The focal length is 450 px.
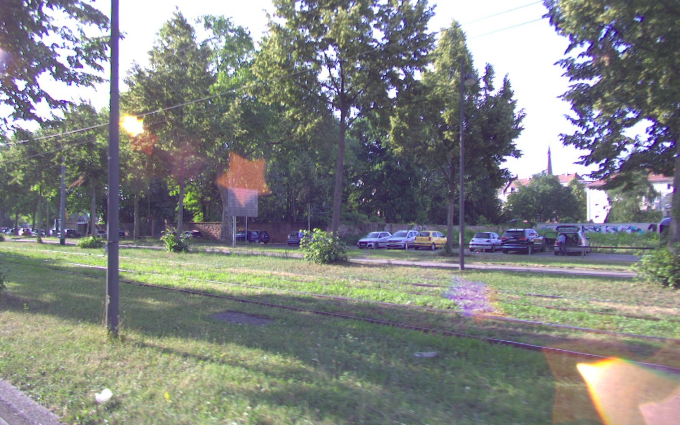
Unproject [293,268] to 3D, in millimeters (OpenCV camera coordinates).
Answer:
(-1656, 1916, 15528)

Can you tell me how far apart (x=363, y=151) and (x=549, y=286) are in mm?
63912

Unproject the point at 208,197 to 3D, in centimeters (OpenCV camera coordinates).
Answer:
(-1620, -184, 5359)

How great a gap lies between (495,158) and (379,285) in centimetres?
1642

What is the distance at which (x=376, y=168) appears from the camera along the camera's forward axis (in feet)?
223

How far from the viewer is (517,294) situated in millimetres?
9669

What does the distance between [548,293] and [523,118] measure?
51.8ft

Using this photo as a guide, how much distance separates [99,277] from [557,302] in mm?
11518

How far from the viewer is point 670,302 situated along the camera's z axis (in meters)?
9.04

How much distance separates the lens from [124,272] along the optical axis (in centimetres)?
1330

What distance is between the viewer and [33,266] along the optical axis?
15350mm

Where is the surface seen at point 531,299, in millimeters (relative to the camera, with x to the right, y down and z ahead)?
(3766, 1690, 9230)

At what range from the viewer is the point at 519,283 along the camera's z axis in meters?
11.7

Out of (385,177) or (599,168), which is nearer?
(599,168)

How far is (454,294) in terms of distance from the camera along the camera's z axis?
962 cm

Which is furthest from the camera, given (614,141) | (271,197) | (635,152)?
(271,197)

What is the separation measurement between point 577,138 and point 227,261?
56.7 feet

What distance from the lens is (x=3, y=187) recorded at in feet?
126

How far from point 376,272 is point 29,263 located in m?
13.8

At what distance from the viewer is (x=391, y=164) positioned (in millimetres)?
68960

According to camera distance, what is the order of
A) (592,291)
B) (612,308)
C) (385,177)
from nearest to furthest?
1. (612,308)
2. (592,291)
3. (385,177)

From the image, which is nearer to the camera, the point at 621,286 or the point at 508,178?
the point at 621,286
